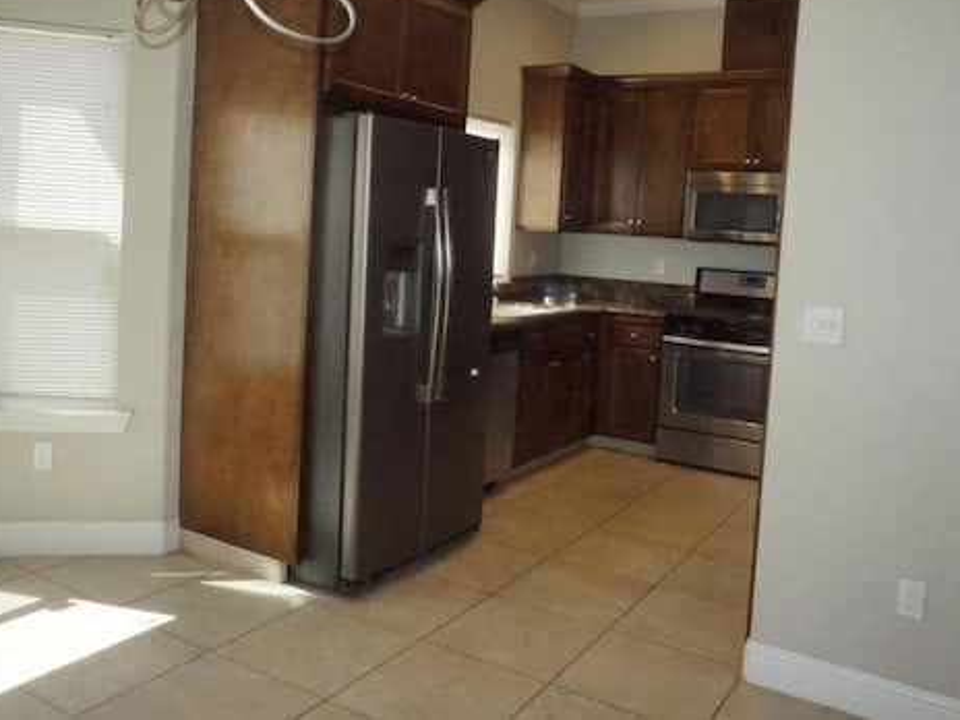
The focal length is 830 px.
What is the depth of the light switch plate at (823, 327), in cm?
261.1
